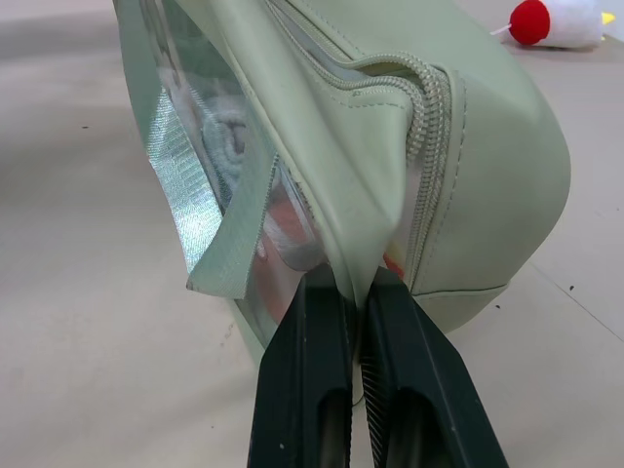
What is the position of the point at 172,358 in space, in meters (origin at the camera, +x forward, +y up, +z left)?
(0.189, -0.061, 0.067)

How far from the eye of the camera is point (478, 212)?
0.097m

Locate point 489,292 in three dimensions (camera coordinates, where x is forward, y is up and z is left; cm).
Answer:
(12.4, -1.9, -5.8)

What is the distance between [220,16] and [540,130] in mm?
82

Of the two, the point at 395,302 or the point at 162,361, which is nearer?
the point at 395,302

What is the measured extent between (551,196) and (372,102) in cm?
5.5

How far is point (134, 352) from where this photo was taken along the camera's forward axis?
0.620 ft

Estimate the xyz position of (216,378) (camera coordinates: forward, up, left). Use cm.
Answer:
(18.5, -6.9, 4.4)

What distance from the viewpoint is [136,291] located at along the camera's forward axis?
20.9 centimetres

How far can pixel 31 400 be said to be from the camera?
17.2cm

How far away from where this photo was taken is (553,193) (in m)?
0.100

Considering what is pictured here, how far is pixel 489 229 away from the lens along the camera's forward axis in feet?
0.336

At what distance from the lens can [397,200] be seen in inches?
3.21

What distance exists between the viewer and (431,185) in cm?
8.8

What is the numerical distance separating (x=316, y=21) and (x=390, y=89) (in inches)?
1.35

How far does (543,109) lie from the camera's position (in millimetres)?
91

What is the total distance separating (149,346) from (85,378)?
3.1cm

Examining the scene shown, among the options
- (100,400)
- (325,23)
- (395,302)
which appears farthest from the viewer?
(100,400)

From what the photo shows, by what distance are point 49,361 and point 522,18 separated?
1.806 ft

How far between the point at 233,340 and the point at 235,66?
0.467 feet

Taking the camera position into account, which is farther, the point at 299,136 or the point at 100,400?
the point at 100,400

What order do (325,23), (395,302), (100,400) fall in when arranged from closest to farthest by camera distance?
(395,302) < (325,23) < (100,400)
